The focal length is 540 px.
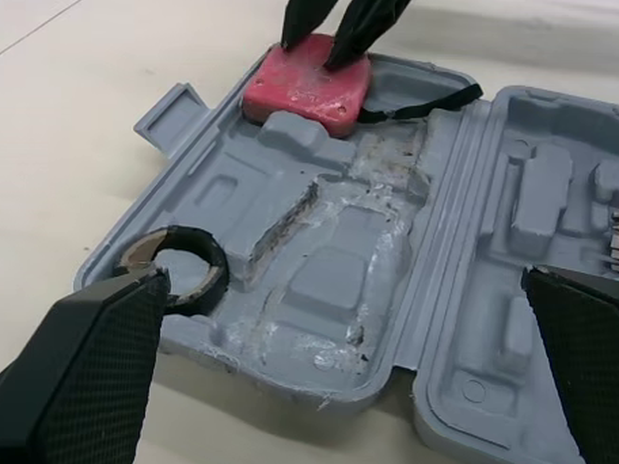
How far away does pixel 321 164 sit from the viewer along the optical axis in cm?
25.7

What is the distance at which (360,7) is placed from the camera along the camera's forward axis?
10.24 inches

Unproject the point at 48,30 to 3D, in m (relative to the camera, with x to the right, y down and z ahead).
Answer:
(-0.184, -0.141, 0.374)

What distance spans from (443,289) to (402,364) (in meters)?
0.037

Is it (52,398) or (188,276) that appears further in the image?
(188,276)

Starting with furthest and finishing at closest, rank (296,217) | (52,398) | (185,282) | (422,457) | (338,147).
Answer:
1. (338,147)
2. (296,217)
3. (185,282)
4. (422,457)
5. (52,398)

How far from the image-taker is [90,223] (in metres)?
0.246

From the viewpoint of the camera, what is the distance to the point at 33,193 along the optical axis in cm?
25.9

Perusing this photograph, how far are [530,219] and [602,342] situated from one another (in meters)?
0.150

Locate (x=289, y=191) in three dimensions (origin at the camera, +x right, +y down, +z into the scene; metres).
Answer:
(-0.009, -0.017, 0.235)

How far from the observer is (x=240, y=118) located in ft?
0.925

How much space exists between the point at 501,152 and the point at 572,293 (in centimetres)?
18.1

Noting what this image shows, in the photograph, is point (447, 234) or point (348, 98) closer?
point (447, 234)

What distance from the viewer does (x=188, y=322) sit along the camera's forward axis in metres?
0.184

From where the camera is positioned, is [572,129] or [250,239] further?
[572,129]

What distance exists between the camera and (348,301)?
0.673 feet

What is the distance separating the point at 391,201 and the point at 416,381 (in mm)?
96

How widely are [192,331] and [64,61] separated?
0.249 m

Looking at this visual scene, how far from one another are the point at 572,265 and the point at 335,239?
0.314 feet

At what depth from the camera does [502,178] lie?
0.782ft

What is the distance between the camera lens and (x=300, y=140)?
0.845 feet

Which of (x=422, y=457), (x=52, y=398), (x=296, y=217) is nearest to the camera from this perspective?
(x=52, y=398)

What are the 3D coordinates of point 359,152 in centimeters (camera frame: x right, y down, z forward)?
(2.4, -3.9, 26.5)
